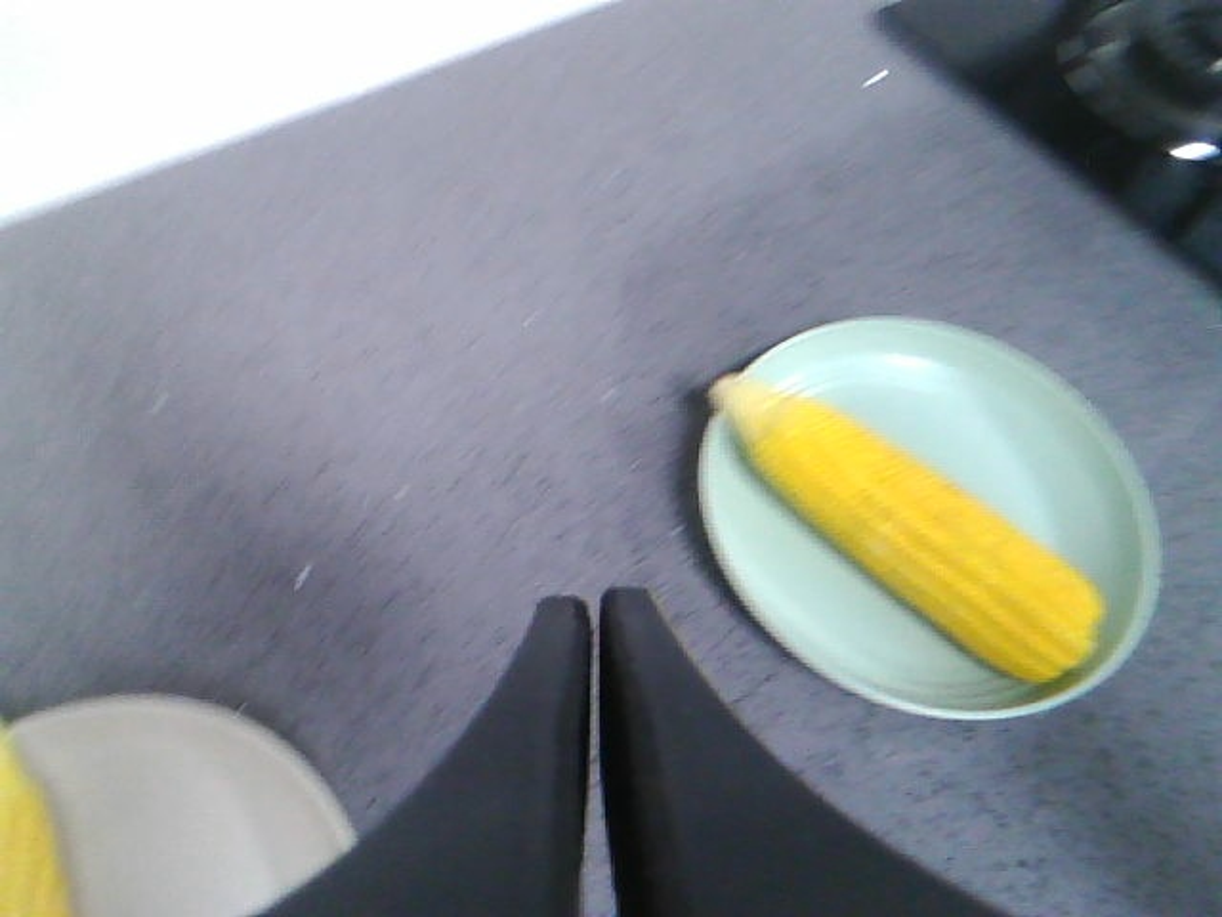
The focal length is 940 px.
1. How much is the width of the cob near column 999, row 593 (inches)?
1.9 inches
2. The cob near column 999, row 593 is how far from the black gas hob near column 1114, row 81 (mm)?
418 millimetres
